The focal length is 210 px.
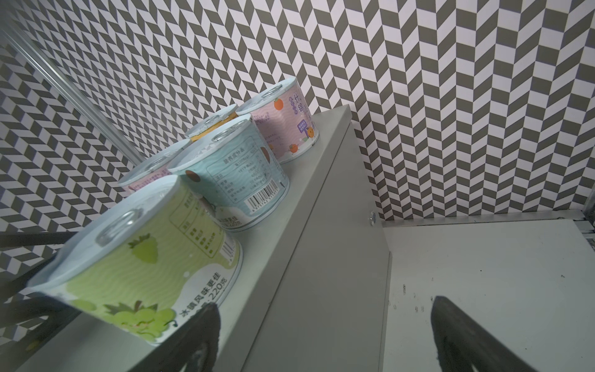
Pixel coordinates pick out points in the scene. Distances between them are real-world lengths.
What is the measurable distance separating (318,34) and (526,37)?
0.955 ft

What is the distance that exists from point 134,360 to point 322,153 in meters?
0.19

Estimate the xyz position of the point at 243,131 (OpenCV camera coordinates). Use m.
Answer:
(-0.047, -0.040, 0.143)

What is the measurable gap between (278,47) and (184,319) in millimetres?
410

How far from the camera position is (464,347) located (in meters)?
0.07

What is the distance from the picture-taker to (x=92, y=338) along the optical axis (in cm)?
14.9

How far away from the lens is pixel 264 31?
0.37 metres

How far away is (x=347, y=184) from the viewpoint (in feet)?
0.84

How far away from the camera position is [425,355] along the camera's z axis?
12.24 inches

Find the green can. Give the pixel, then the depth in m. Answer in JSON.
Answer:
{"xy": [145, 257], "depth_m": 0.092}

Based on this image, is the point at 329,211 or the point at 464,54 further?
the point at 464,54

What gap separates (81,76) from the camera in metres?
0.57

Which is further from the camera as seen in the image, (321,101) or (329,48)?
(321,101)

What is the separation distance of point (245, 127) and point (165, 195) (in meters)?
0.07

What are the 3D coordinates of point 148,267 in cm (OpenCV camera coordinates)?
(-7.4, 3.1, 9.3)

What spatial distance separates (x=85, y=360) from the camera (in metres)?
0.14

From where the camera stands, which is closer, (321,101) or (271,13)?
(271,13)

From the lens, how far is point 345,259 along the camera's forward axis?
229 millimetres
